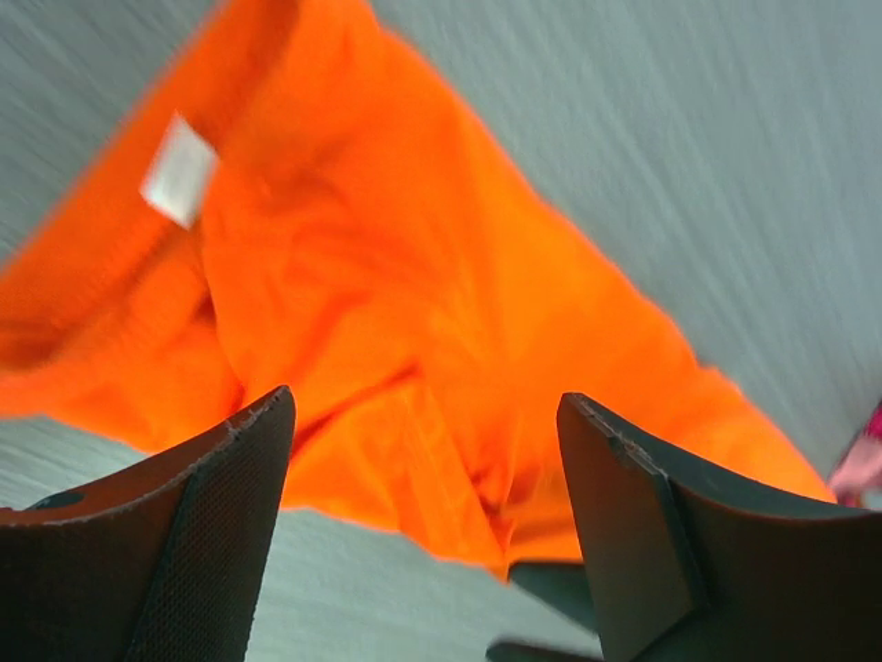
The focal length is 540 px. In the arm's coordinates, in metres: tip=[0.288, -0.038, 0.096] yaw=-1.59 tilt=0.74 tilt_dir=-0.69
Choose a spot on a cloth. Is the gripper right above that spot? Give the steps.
Cloth: pixel (372, 262)
Going straight down, the gripper lands at: (338, 330)
Error right in the image: about 0.016 m
Error up in the image: about 0.024 m
Image right, in the arm's axes = (cos(yaw), sin(yaw)) = (cos(-1.59), sin(-1.59)) = (-0.019, -1.000)
Image up, in the arm's axes = (-sin(yaw), cos(yaw)) = (1.000, -0.019)
Move = error right * image right + error up * image up = 0.016 * (-0.019, -1.000) + 0.024 * (1.000, -0.019) = (0.024, -0.016) m
Target = tip + move = (0.288, -0.038) + (0.024, -0.016) = (0.312, -0.054) m
Distance to move = sqrt(0.024^2 + (-0.016)^2) = 0.029 m
Lined up (within 0.02 m)? 0.029 >= 0.02, so no
